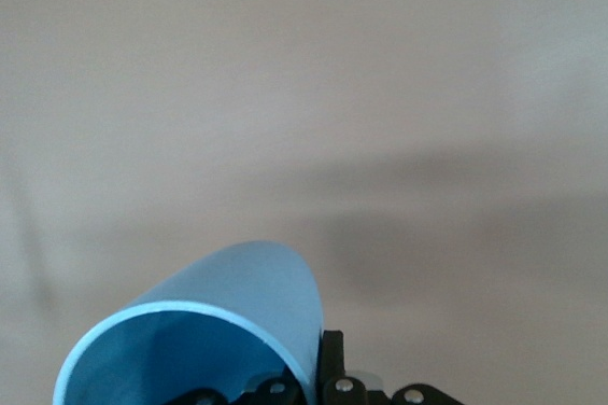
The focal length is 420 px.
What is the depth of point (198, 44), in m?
0.405
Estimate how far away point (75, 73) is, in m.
0.489
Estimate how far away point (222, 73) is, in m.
0.400
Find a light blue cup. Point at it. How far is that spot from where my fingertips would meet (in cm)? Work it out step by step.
Where the fingertips would meet: pixel (319, 352), depth ~ 16.4 cm
Light blue cup: pixel (238, 317), depth ~ 11.6 cm
Forward = object depth - fingertip depth = 11.6 - 16.4 = -4.8 cm
Right of the fingertips ~ -1.9 cm
Down from the fingertips ~ -2.7 cm
Straight-line distance = sqrt(forward**2 + right**2 + down**2) = sqrt((-4.8)**2 + (-1.9)**2 + (-2.7)**2) = 5.8 cm
